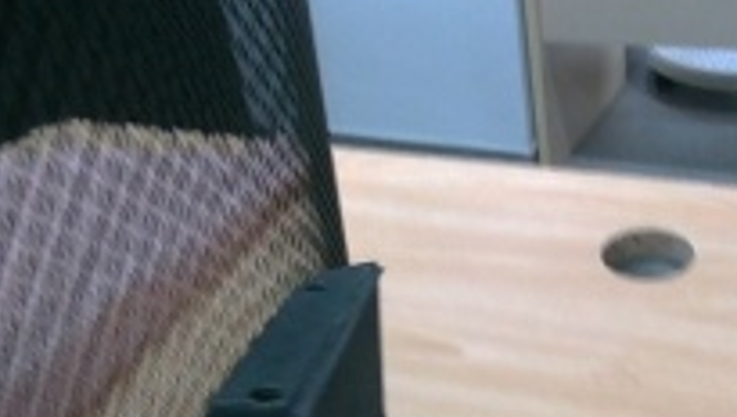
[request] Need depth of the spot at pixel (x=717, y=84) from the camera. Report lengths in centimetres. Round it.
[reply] 187 centimetres.
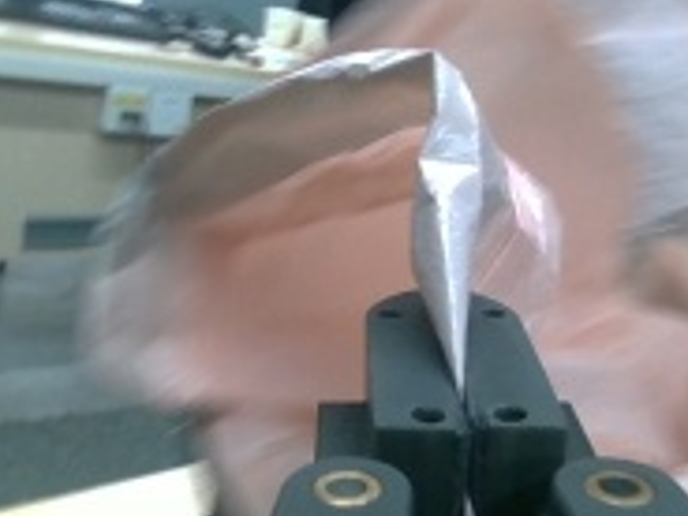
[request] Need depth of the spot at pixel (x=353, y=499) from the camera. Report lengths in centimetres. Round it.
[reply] 7 centimetres.
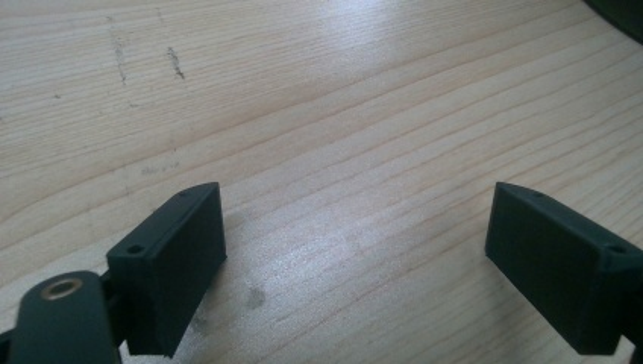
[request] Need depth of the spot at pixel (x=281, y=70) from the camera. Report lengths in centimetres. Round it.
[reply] 16 centimetres.
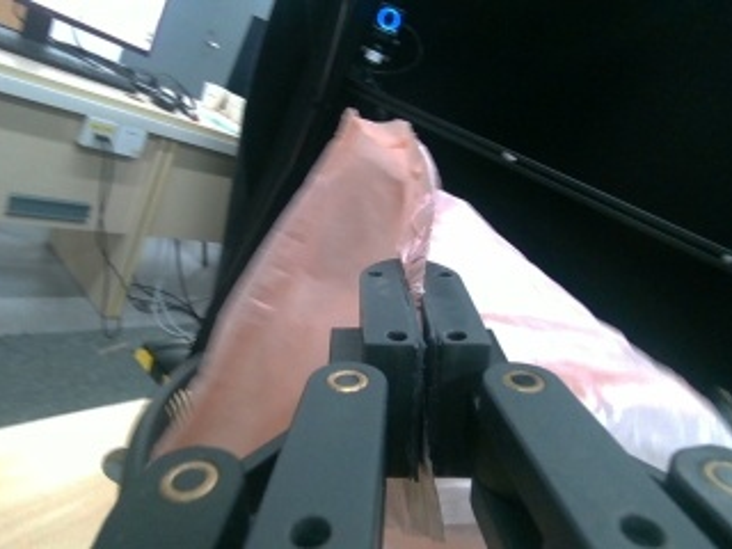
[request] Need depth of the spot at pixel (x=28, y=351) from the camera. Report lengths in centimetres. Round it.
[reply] 138 centimetres.
